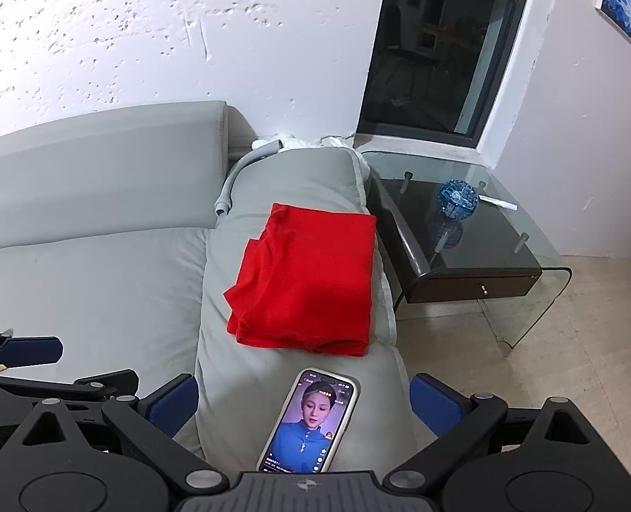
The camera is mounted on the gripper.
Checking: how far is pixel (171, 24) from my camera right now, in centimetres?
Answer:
60.9
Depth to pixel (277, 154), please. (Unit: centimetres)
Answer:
68.0
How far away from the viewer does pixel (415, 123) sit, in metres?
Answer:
1.019
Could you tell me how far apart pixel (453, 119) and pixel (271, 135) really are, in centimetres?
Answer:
62.1
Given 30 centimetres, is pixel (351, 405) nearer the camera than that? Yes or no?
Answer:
no
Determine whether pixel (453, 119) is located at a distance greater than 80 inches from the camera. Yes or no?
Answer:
no
